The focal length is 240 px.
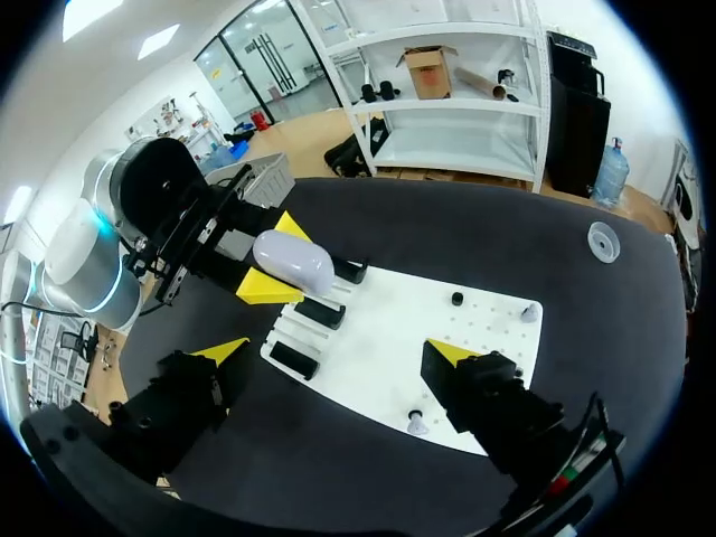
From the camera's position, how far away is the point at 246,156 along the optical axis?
10.172ft

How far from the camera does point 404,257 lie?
0.941ft

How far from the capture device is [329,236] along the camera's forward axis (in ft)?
1.168

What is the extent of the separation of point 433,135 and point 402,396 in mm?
1742

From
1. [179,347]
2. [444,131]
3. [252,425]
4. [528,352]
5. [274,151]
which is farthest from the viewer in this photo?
[274,151]

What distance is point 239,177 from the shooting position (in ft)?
0.598

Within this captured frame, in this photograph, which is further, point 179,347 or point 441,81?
point 441,81

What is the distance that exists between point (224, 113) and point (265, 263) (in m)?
5.008

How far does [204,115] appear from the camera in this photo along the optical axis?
309.8 centimetres

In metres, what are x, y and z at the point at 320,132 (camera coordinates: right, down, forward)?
(-0.285, -1.553, 2.555)

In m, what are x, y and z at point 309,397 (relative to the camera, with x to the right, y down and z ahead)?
(-0.038, 0.148, 0.224)

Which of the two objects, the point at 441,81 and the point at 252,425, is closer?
the point at 252,425

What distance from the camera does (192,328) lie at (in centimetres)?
35.2

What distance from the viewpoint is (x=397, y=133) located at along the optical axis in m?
1.632

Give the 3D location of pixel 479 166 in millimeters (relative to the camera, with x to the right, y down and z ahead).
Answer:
(793, -557, 1145)

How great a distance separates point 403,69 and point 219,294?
5.510ft

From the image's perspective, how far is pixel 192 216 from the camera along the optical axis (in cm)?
15.7

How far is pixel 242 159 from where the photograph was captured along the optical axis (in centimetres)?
313.0

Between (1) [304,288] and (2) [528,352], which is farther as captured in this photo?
(2) [528,352]

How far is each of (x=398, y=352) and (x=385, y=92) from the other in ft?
4.426

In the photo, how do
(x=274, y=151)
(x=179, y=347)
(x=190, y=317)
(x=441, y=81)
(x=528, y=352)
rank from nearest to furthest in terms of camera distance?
1. (x=528, y=352)
2. (x=179, y=347)
3. (x=190, y=317)
4. (x=441, y=81)
5. (x=274, y=151)

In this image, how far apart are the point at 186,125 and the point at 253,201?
172.08 inches

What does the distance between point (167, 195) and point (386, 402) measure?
0.840 feet
